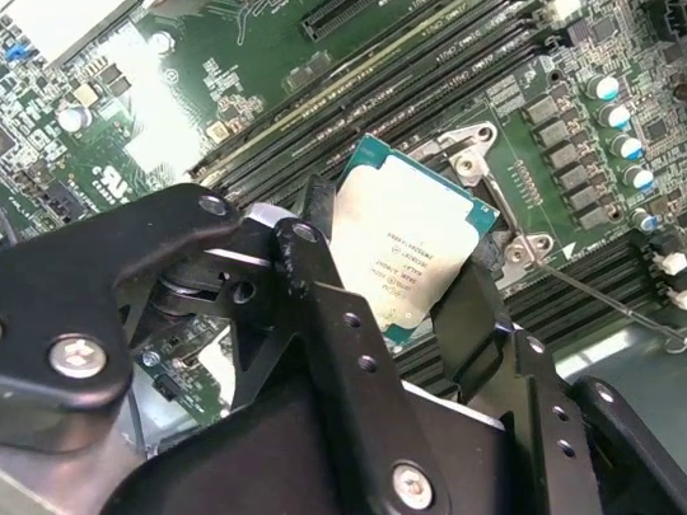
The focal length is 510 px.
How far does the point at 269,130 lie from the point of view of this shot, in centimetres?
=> 19.7 centimetres.
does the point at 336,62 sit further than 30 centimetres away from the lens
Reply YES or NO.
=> NO.
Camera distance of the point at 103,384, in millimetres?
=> 59 millimetres.
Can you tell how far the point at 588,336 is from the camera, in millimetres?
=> 238 millimetres.
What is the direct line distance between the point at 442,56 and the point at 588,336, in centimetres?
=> 14.9 centimetres.
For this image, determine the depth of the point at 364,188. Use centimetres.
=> 13.9 centimetres.
